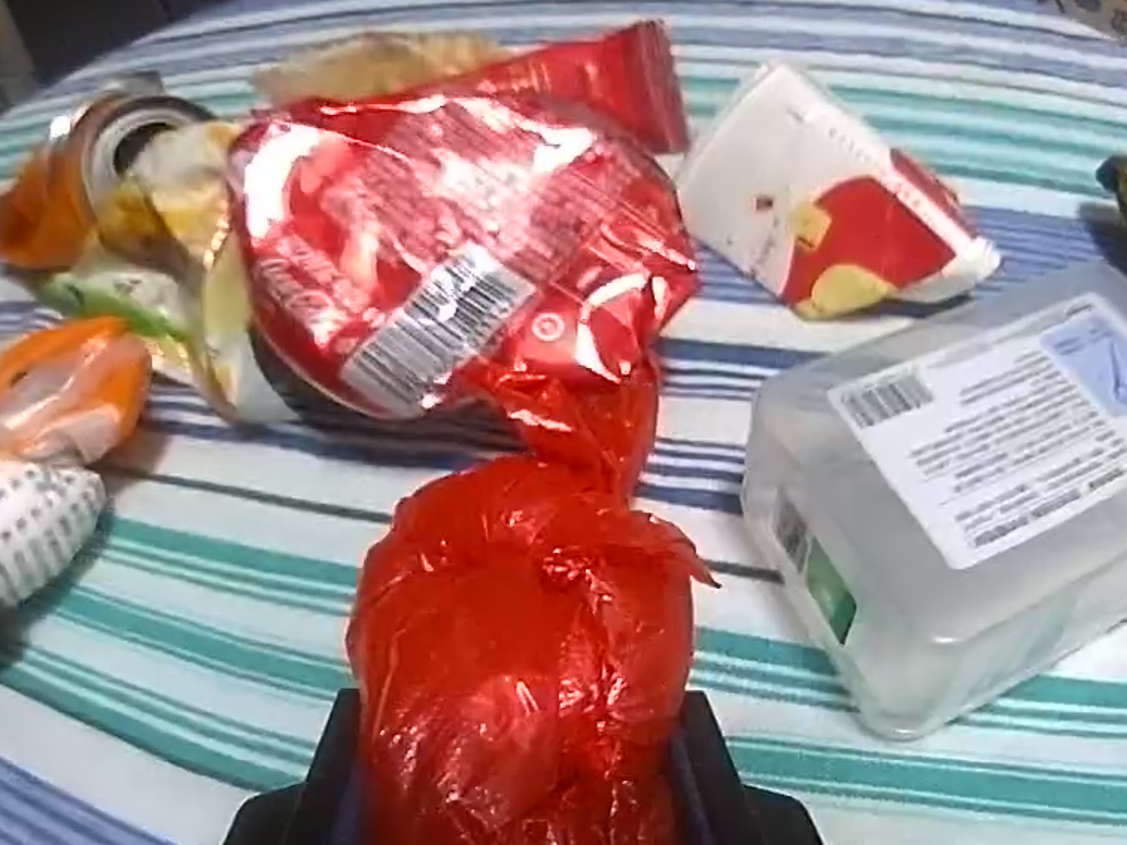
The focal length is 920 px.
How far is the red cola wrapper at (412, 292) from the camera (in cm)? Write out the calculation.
Physical span ≈ 8.8 cm
Edge pixels: (253, 317), (692, 249)
Span in the image = √((692 - 253)² + (317 - 249)²) = 444 px
Distance = focal length × physical span / span in the image = 920 × 8.8 / 444 = 18.2 cm
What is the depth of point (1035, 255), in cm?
20.0
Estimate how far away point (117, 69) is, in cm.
39.4
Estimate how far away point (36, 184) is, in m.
0.248
